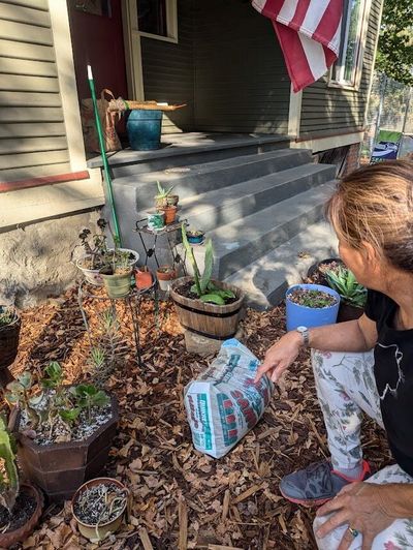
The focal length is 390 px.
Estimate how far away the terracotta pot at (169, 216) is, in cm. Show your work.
Edge pixels: (169, 205), (169, 225)
Actual size ≈ 14.7 cm
Size in the image = 225 - 205 = 20 px
Distance from the camera = focal length * actual size / size in the image = 390 * 14.7 / 20 = 286.6 cm
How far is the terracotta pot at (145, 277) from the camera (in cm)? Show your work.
Edge pixels: (144, 267), (144, 290)
Actual size ≈ 15.5 cm
Size in the image = 290 - 267 = 23 px
Distance from the camera = focal length * actual size / size in the image = 390 * 15.5 / 23 = 262.8 cm
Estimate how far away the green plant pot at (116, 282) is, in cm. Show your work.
Edge pixels: (101, 276), (131, 276)
Actual size ≈ 18.3 cm
Size in the image = 131 - 101 = 30 px
Distance from the camera = focal length * actual size / size in the image = 390 * 18.3 / 30 = 237.9 cm
